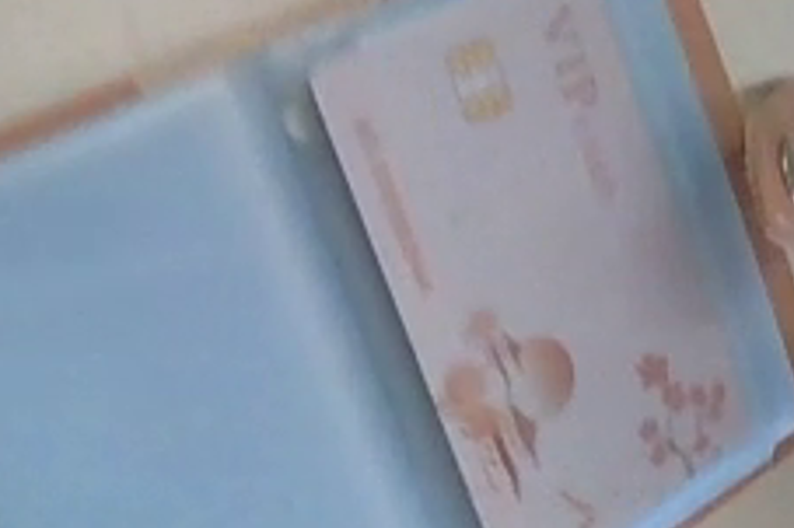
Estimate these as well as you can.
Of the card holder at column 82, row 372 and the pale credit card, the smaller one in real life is the pale credit card.
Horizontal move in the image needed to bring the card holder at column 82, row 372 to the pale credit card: right.
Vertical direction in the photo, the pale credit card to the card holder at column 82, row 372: down.
